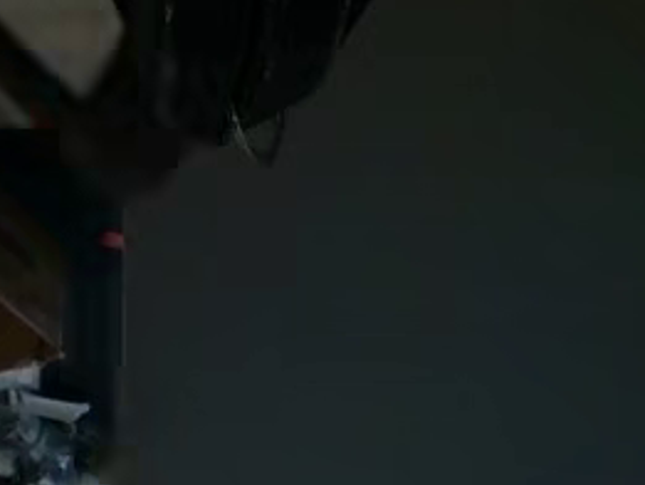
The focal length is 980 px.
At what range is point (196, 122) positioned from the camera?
0.322ft

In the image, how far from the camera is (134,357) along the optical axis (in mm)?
533

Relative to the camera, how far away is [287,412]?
527 mm

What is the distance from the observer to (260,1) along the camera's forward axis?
8.2 centimetres

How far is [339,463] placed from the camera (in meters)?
0.515

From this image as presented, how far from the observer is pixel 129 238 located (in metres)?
0.575
